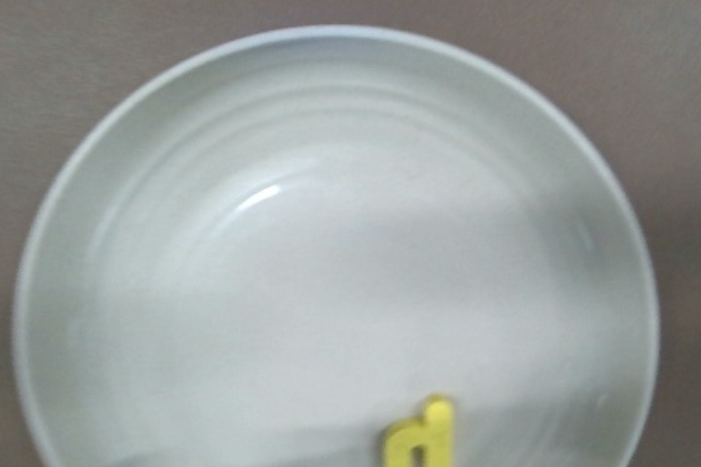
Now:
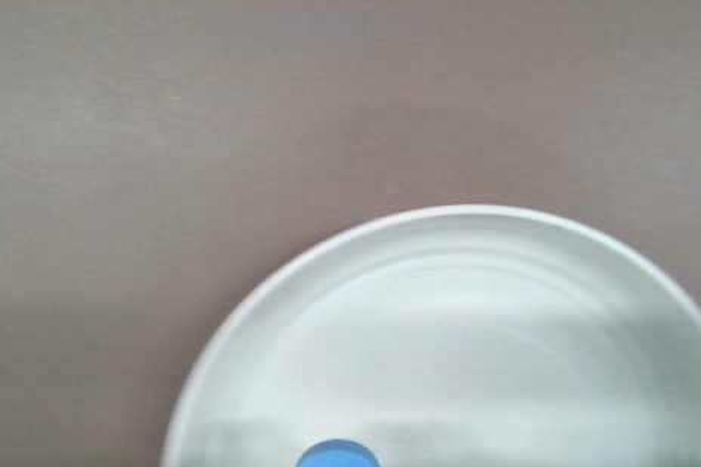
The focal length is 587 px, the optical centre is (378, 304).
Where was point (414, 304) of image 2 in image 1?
[254, 166]
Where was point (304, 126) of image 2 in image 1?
out of view
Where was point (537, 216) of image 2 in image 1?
[346, 31]
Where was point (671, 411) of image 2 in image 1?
[558, 230]
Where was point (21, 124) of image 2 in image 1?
out of view
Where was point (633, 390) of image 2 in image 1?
[515, 216]
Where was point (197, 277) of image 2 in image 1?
[27, 184]
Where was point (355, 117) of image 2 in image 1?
out of view
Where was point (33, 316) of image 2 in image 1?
out of view
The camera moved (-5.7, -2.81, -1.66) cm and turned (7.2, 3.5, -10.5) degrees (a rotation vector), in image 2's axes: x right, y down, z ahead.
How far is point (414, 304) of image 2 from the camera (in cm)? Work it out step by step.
Same point in image 1: (254, 166)
Lens distortion: small
Without the rotation = (254, 166) rotated by (-7.2, -3.5, 10.5) degrees = (240, 217)
Disparity in x = 240 - 414 = -174 px
Pixels from centre = 240 - 378 = -138 px
Depth = (focal length * move right - pixels from centre * move ahead) / disparity = (587 * (-5.7) - (-138) * (-1.66)) / (-174) = (-3345.9 - 229.08) / (-174) = -3574.98 / (-174) = 20.5 cm
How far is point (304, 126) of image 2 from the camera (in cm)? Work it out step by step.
Same point in image 1: out of view, so can't triangulate
Depth: about 20.2 cm
